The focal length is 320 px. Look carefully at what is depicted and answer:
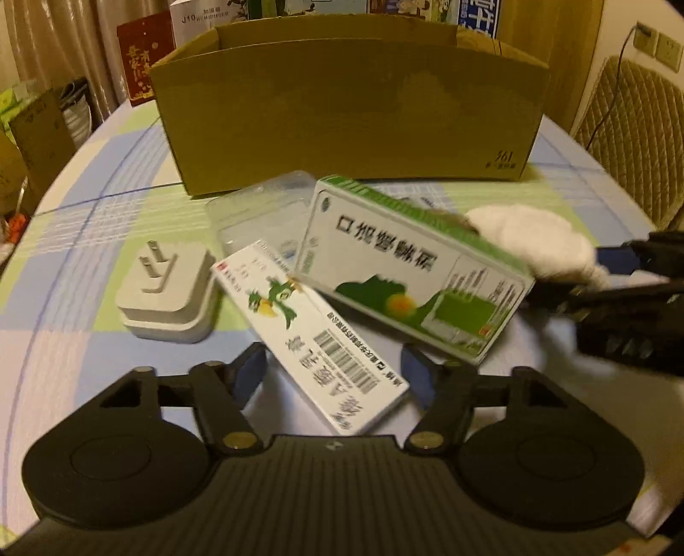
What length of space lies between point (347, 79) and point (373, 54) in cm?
2.7

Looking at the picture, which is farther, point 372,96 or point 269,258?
point 372,96

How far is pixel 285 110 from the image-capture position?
0.217 m

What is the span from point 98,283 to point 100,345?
0.202 feet

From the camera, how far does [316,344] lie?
0.491ft

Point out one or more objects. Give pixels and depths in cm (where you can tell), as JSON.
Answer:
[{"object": "clear plastic case", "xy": [265, 205]}, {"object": "bunched white cloth", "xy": [530, 239], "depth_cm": 16.2}, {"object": "white plug adapter", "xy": [167, 291], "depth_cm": 16.8}, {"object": "white parrot-print box", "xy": [316, 333], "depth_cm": 15.3}, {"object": "green-and-white box", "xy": [411, 265], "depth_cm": 14.6}, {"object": "open cardboard box", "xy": [351, 111], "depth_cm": 22.3}]

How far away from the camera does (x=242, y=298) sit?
16.8 centimetres

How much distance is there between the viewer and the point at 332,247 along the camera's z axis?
156mm

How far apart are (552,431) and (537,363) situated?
13.8 cm

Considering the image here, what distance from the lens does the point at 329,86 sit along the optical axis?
0.670ft

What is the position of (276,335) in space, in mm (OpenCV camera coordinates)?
(-28, 32, 154)

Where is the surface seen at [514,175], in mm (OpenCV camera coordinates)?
(190, -99, 285)

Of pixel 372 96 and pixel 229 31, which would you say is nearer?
pixel 372 96

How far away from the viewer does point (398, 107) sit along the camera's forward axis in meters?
0.223

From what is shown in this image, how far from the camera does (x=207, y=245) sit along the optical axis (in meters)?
0.233

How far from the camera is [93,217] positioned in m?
0.264

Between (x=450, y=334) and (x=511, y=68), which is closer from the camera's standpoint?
(x=450, y=334)

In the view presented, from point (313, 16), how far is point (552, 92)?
0.804 meters
